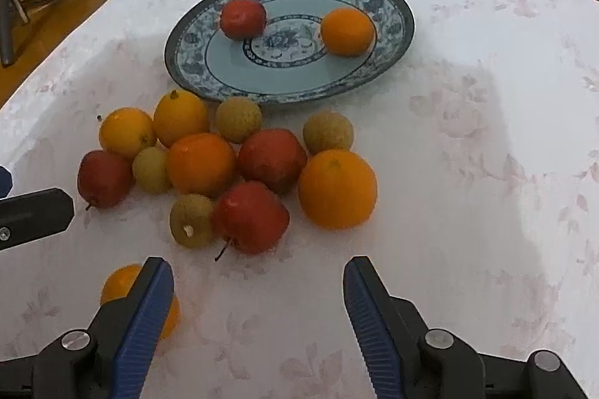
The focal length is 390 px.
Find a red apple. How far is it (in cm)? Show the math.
Location: (250, 215)
Edge pixels: (223, 195), (277, 242)
Size in the image = sqrt((277 - 223)**2 + (242 - 195)**2) = 72 px
Actual size ~ 3.0 cm
Distance from the camera = focal length * actual size / size in the image = 390 * 3.0 / 72 = 16.2 cm
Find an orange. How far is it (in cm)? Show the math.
Location: (338, 184)
Edge pixels: (298, 189), (376, 189)
Size in the image = 376 - 298 = 78 px
Actual size ~ 3.3 cm
Distance from the camera = focal length * actual size / size in the image = 390 * 3.3 / 78 = 16.5 cm
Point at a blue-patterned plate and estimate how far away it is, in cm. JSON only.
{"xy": [285, 66], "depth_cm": 24.7}
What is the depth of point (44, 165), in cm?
24.3
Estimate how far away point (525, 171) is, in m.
0.17
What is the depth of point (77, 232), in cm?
20.2
